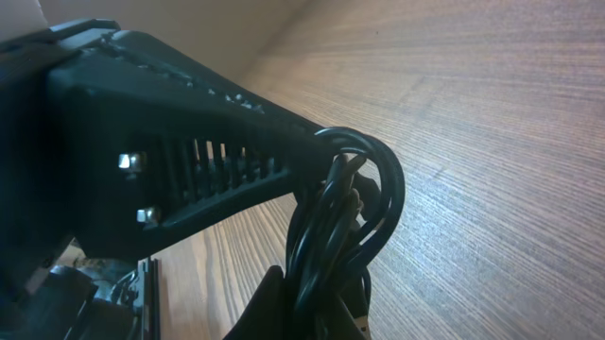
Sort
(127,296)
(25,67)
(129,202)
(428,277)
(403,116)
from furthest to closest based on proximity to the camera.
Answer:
(127,296) > (403,116) > (428,277) > (129,202) > (25,67)

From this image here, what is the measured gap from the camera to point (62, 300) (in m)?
0.326

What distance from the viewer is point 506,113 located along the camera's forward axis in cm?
24.9

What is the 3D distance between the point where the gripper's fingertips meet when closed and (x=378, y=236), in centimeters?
2.9

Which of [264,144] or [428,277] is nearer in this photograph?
[264,144]

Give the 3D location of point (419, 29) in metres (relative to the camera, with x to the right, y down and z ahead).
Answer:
(0.159, -0.185, 0.405)

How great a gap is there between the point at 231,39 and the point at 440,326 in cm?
81.9

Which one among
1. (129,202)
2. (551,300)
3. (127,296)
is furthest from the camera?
(127,296)

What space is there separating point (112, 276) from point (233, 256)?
10.77 inches

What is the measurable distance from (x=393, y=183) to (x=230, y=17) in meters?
0.839

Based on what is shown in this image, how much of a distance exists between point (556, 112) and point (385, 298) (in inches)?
7.32

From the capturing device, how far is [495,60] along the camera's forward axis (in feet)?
0.945

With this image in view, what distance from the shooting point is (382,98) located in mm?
372

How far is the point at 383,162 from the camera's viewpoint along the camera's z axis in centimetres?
9.9

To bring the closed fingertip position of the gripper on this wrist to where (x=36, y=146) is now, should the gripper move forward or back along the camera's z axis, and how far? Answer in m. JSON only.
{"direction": "back", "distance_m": 0.022}

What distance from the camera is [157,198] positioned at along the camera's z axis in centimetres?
9.5

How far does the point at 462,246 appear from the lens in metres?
0.212

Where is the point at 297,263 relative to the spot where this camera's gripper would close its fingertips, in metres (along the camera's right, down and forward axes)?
(0.000, -0.007, -0.004)

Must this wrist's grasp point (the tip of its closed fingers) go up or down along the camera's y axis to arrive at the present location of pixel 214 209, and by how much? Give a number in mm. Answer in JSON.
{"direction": "up", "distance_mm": 22}

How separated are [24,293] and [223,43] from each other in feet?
2.718

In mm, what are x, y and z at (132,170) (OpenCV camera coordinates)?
(-47, 0, 86)

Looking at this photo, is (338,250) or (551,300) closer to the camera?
(338,250)

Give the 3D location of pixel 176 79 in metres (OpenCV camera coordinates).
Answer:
(-0.037, -0.027, 0.092)

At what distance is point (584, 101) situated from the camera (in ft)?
0.702

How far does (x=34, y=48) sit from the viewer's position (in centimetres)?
8.2

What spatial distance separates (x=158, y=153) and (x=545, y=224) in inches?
8.66

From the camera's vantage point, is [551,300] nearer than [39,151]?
No
